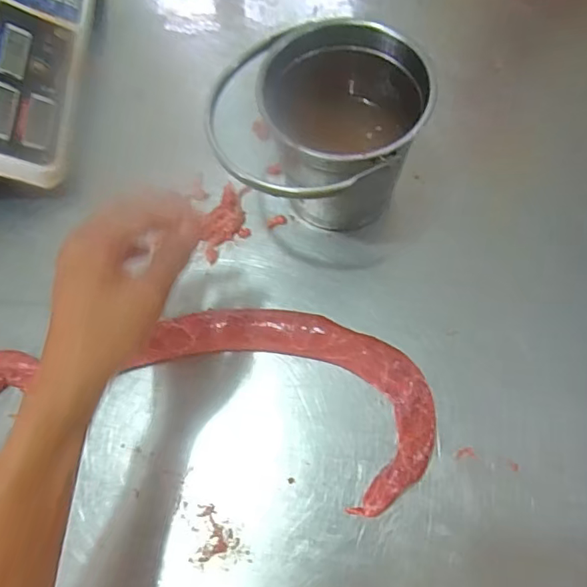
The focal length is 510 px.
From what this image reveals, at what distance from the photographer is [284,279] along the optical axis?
0.485m

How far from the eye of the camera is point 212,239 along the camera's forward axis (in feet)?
1.615

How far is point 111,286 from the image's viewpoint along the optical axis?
296 millimetres

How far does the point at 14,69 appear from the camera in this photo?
0.510 metres

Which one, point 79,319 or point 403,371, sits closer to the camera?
point 79,319

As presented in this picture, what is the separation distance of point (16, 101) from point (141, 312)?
0.334m

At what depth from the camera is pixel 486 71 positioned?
1.959 ft

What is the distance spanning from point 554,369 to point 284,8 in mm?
499

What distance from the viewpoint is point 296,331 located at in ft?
1.438

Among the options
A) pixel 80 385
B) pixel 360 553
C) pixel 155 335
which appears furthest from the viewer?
pixel 155 335

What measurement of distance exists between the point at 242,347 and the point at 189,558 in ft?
0.554

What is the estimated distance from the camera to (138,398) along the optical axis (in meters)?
0.446

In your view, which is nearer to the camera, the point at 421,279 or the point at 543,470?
the point at 543,470

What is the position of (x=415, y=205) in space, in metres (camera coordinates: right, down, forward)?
(0.120, -0.087, 0.503)

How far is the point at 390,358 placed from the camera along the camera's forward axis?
0.432 meters

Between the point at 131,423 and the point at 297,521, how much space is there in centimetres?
16.2

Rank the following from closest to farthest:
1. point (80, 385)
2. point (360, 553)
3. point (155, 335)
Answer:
point (80, 385) < point (360, 553) < point (155, 335)

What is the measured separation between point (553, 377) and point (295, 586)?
27.6cm

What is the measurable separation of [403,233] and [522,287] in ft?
0.395

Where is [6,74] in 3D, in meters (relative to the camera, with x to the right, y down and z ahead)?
(-0.282, -0.215, 0.503)

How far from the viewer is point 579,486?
0.407 metres

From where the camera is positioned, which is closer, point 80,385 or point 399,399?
point 80,385

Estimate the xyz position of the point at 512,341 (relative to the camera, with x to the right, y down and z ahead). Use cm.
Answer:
(19.6, 4.3, 45.7)
